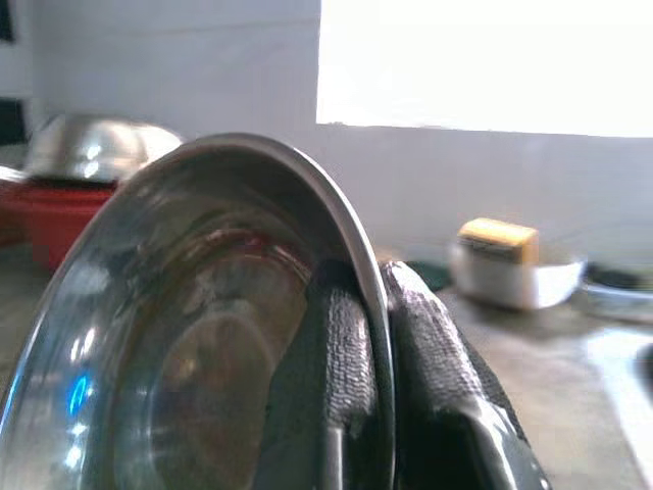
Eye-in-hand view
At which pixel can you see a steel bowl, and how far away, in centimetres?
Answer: (x=203, y=337), 15.8 centimeters
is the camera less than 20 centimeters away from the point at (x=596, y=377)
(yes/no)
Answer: No
